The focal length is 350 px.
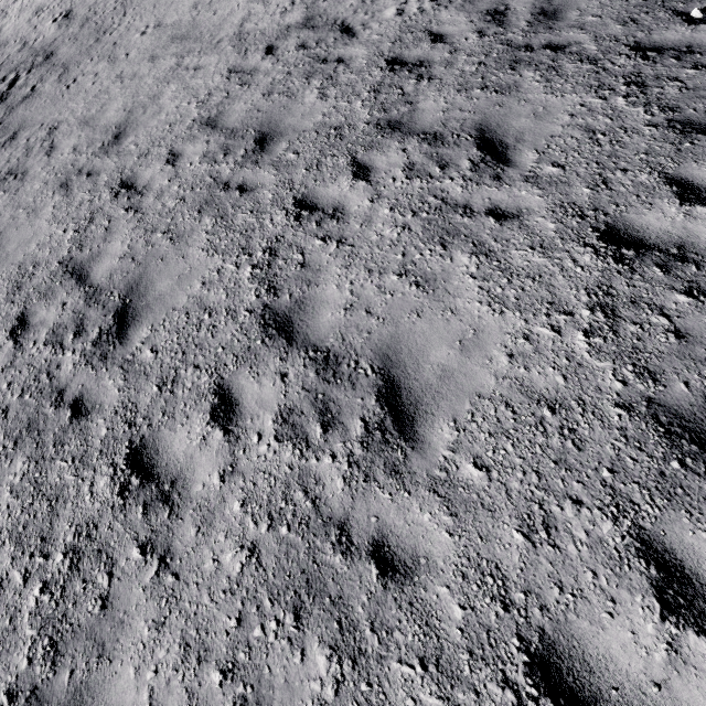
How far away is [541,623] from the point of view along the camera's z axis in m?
2.52

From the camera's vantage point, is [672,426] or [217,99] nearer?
[672,426]

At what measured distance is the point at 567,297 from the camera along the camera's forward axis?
372cm

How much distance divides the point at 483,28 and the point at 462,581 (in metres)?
9.26

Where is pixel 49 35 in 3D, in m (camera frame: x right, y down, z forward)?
(-11.74, -12.25, 13.63)

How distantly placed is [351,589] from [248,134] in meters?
7.62

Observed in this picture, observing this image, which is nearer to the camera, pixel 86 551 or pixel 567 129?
pixel 86 551

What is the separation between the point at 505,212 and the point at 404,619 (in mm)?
4483

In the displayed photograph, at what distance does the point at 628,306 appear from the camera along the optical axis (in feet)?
11.6

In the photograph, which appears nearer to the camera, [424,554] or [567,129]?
[424,554]

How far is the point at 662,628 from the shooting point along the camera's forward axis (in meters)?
2.38

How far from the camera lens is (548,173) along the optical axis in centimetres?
464

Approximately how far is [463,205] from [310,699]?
17.3ft

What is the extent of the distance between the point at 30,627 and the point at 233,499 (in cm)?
213

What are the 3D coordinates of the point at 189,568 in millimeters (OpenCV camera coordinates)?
(-1484, 1953, 3197)

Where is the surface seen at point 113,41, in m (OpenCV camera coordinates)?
(-7.89, -10.25, 11.61)

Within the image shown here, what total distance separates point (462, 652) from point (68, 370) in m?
5.47

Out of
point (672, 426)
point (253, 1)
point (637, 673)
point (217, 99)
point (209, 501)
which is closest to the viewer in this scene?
point (637, 673)

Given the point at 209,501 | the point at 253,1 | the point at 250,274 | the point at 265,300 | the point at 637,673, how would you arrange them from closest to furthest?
1. the point at 637,673
2. the point at 209,501
3. the point at 265,300
4. the point at 250,274
5. the point at 253,1

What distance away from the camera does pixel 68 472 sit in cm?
397

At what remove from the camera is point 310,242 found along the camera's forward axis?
4.98 metres

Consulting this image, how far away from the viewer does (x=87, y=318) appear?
5199 millimetres

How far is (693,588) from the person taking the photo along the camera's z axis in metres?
2.44
